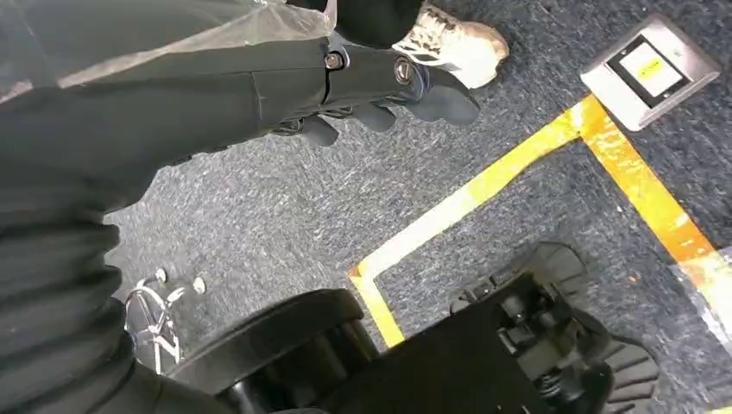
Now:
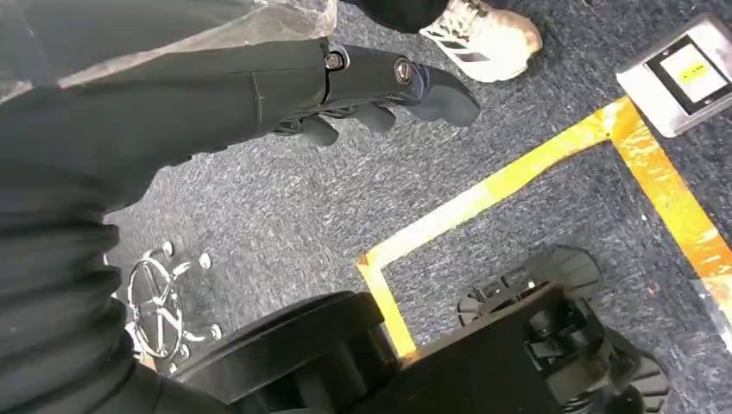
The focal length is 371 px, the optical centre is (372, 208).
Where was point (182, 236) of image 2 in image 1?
[175, 262]
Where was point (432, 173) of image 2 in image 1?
[415, 182]
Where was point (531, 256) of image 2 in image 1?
[516, 255]
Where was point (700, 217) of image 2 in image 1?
[671, 205]
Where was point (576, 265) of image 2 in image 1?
[559, 260]
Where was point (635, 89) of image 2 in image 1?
[599, 87]
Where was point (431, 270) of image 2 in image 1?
[421, 276]
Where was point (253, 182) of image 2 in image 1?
[242, 203]
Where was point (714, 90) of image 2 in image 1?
[671, 84]
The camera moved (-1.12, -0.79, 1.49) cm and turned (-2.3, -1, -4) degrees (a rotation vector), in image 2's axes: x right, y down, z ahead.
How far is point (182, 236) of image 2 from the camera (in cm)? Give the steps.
Match in image 1: (175, 262)
Lens distortion: small
Without the rotation = (175, 262) rotated by (2.3, 1, 4) degrees = (181, 233)
Parallax in y = 233 - 236 = -3 px, too small to triangulate
Depth: about 112.7 cm
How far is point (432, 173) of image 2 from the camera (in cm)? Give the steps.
Match in image 1: (415, 182)
Lens distortion: small
Without the rotation = (415, 182) rotated by (2.3, 1, 4) degrees = (424, 170)
Parallax in x = 424 - 432 = -8 px, too small to triangulate
Depth: about 66.5 cm
